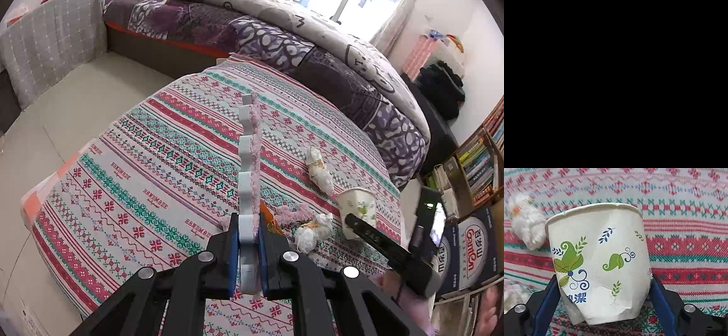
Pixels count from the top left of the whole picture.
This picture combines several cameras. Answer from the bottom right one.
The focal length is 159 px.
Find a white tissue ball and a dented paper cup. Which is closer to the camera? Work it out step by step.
White tissue ball: pixel (526, 224), depth ~ 14.8 cm
Dented paper cup: pixel (601, 265), depth ~ 9.7 cm
Compare the depths: 9.7 < 14.8
Closer: dented paper cup
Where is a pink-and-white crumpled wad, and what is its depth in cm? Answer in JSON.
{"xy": [508, 297], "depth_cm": 10.6}
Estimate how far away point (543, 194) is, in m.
0.195
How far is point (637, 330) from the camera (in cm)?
11.1
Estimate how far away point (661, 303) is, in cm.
8.7
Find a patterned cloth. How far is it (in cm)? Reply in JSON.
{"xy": [696, 203], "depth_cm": 14.4}
